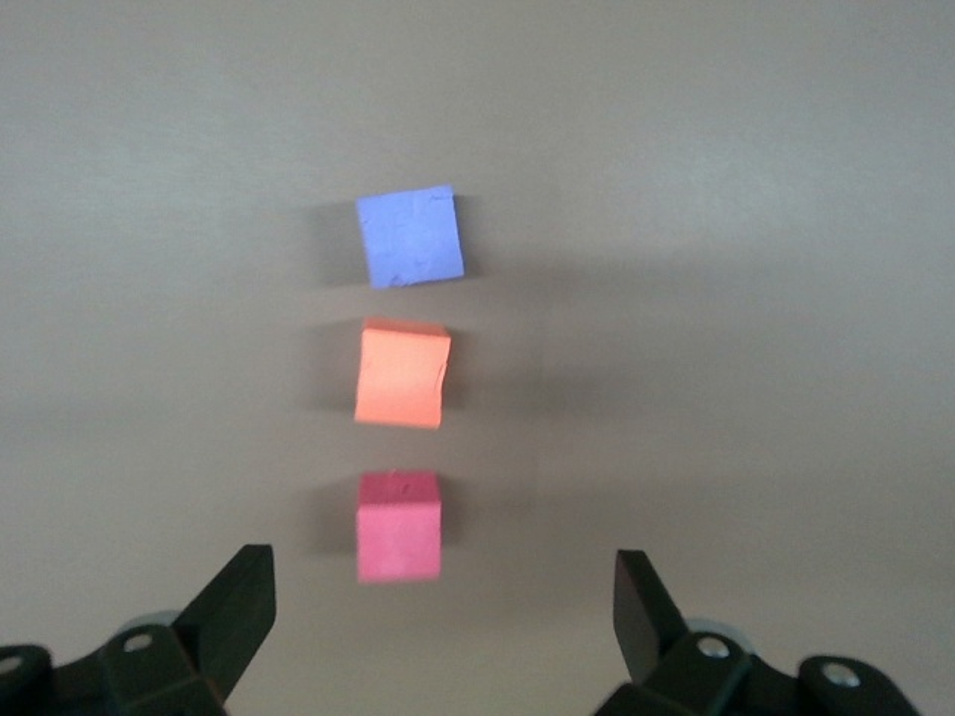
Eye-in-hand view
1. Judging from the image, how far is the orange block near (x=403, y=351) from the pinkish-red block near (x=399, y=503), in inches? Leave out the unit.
4.5
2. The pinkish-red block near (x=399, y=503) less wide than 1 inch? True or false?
false
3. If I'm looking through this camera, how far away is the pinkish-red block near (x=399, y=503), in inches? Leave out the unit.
16.7
